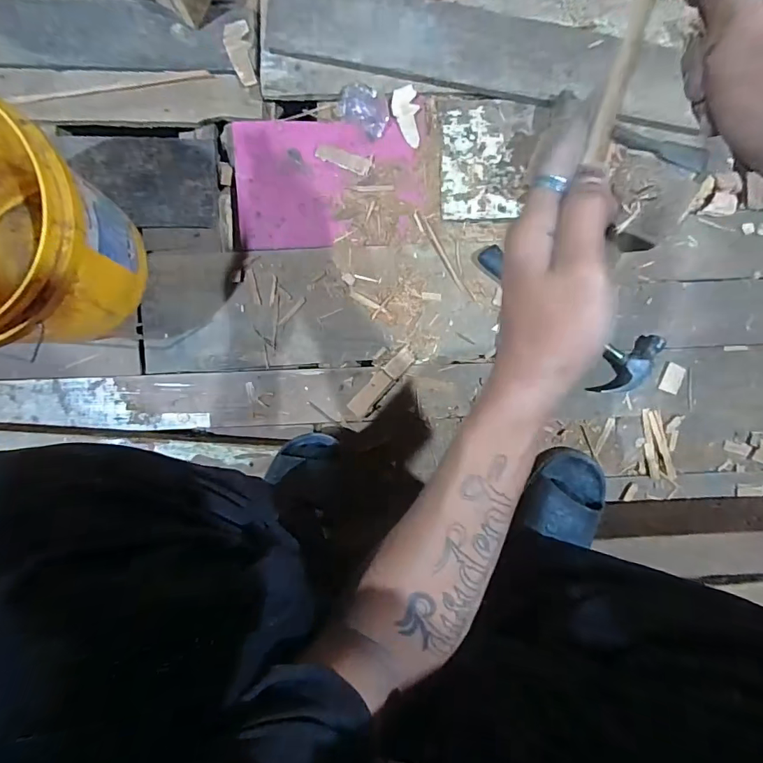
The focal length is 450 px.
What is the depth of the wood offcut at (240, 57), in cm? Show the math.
Endpoints: (234, 21), (245, 87)
Actual span: about 9.7 cm
Span in pixels = sqrt((245 - 234)^2 + (87 - 21)^2) = 67 px
Distance = focal length * actual span / span in pixels = 450 * 9.7 / 67 = 65.1 cm
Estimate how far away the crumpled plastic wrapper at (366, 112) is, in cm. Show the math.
Endpoints: (340, 93), (388, 125)
Actual span: about 8.4 cm
Span in pixels = sqrt((388 - 340)^2 + (125 - 93)^2) = 58 px
Distance = focal length * actual span / span in pixels = 450 * 8.4 / 58 = 65.2 cm
